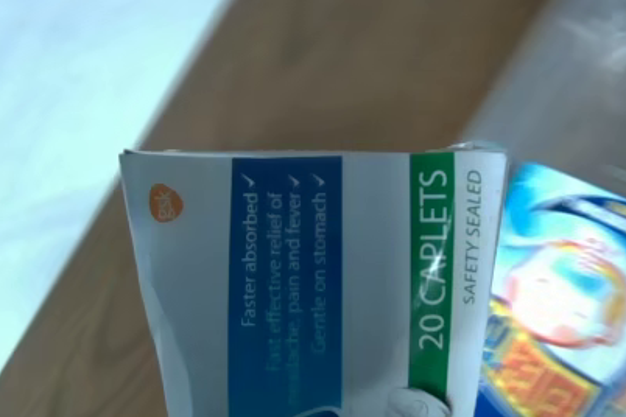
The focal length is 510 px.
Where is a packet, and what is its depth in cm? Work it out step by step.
Position in the image: (315, 254)
Endpoints: (157, 351), (481, 349)
Size in pixels = sqrt((481 - 157)^2 + (351 - 349)^2) = 324 px
Actual size ≈ 4.2 cm
Depth = focal length * actual size / size in pixels = 510 * 4.2 / 324 = 6.6 cm
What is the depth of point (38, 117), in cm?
38.6
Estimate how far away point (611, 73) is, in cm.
32.2
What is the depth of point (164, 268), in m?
0.065
